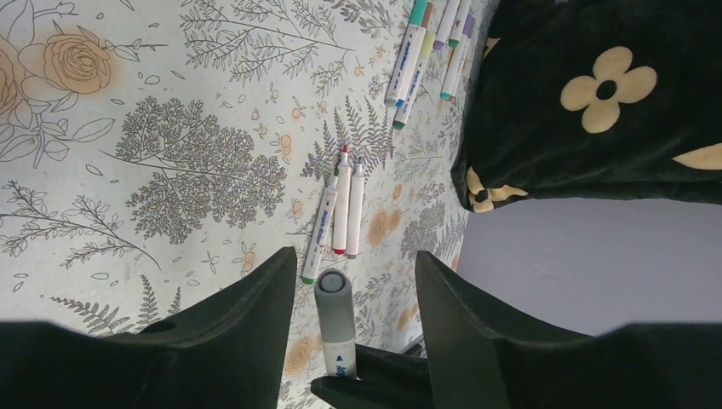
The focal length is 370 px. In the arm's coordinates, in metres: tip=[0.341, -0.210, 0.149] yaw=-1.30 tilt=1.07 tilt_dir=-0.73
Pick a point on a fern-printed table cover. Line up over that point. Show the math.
Fern-printed table cover: pixel (186, 106)
Spot straight below the gripper: (166, 191)
Gap right in the picture ≈ 0.022 m
Gap up in the picture ≈ 0.048 m
Picture right, in the arm's axes = (cos(yaw), sin(yaw)) = (cos(-1.30), sin(-1.30)) = (0.267, -0.964)
Picture up, in the arm's axes = (-sin(yaw), cos(yaw)) = (0.964, 0.267)
Move = gap right × picture right + gap up × picture up = 0.022 × (0.267, -0.964) + 0.048 × (0.964, 0.267) = (0.052, -0.008) m
Goal = tip + move = (0.341, -0.210) + (0.052, -0.008) = (0.393, -0.218) m
Distance to move = √(0.052² + (-0.008)²) = 0.053 m
Already lined up (within 0.02 m)? 0.053 ≥ 0.02, so no
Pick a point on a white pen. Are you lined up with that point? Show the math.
White pen: pixel (317, 244)
Spot straight below the gripper: (166, 191)
Gap right in the picture ≈ 0.124 m
Gap up in the picture ≈ -0.087 m
Picture right, in the arm's axes = (cos(yaw), sin(yaw)) = (cos(-1.30), sin(-1.30)) = (0.267, -0.964)
Picture up, in the arm's axes = (-sin(yaw), cos(yaw)) = (0.964, 0.267)
Move = gap right × picture right + gap up × picture up = 0.124 × (0.267, -0.964) + (-0.087) × (0.964, 0.267) = (-0.051, -0.143) m
Goal = tip + move = (0.341, -0.210) + (-0.051, -0.143) = (0.290, -0.353) m
Distance to move = √((-0.051)² + (-0.143)²) = 0.152 m
Lined up (within 0.02 m)? 0.152 ≥ 0.02, so no
